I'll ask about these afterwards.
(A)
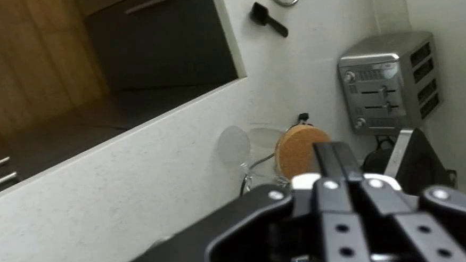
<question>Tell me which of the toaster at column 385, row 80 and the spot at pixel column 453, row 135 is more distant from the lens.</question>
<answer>the spot at pixel column 453, row 135</answer>
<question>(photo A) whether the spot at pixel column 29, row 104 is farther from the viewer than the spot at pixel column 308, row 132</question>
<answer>yes</answer>
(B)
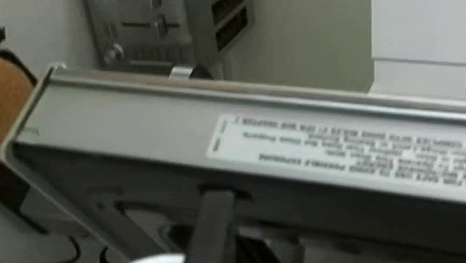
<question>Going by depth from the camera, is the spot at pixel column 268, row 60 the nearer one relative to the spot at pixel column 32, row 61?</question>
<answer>no</answer>
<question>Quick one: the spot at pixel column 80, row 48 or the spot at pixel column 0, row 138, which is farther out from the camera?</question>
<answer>the spot at pixel column 80, row 48</answer>
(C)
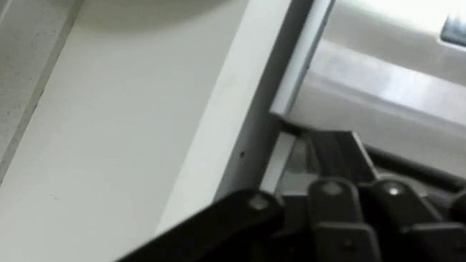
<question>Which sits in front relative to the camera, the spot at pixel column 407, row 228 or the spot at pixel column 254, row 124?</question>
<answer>the spot at pixel column 407, row 228</answer>
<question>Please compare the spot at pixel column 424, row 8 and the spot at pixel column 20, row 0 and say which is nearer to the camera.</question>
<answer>the spot at pixel column 424, row 8</answer>
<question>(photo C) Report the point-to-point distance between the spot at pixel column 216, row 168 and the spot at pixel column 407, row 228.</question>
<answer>0.124 meters</answer>
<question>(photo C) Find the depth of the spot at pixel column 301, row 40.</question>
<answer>0.212 meters</answer>
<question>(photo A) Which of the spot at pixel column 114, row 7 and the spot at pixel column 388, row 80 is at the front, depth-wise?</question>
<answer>the spot at pixel column 388, row 80</answer>
